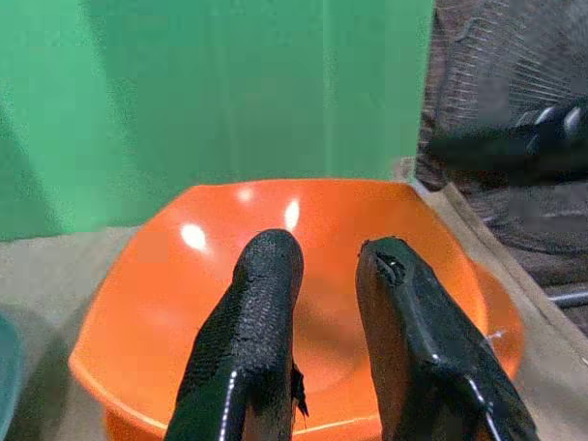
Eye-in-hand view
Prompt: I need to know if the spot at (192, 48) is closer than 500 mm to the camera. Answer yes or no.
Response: Yes.

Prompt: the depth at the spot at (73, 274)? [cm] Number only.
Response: 31.4

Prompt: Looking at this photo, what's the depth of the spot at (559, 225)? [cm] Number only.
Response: 66.0

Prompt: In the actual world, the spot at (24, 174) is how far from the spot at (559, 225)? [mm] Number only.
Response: 752

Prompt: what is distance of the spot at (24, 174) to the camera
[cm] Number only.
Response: 32.4

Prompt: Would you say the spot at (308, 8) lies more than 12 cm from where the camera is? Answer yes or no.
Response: Yes.

